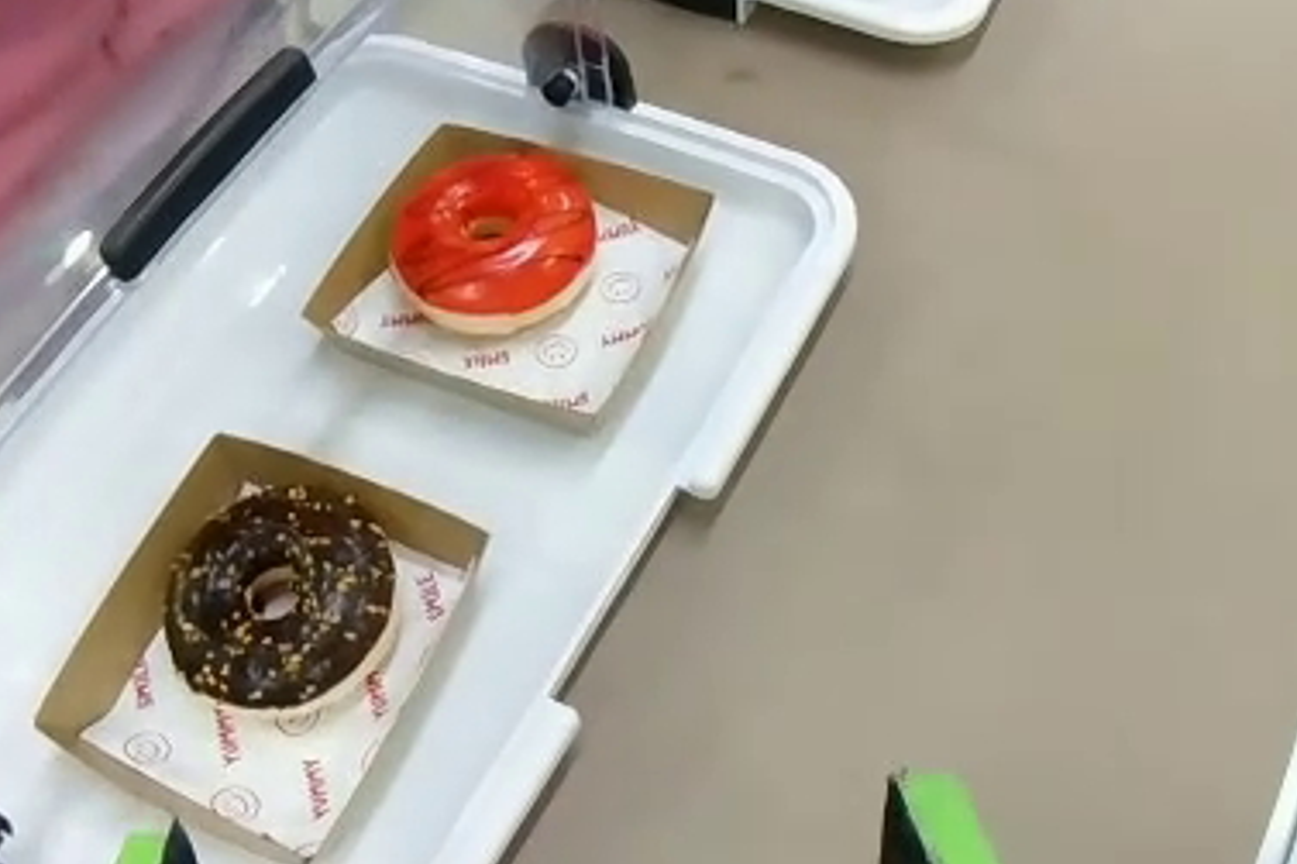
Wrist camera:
Q: need width of the red-glazed donut near (497, 239)
In m, please.
A: 0.089m
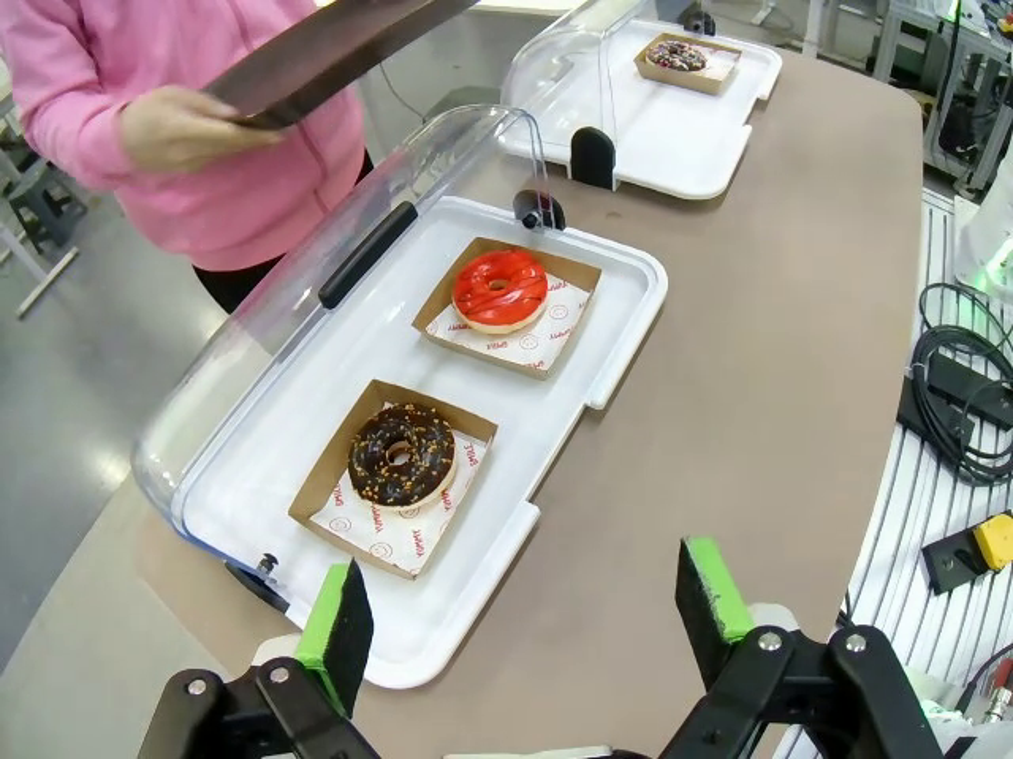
Q: need width of the red-iced donut near (500, 291)
In m, please.
A: 0.089m
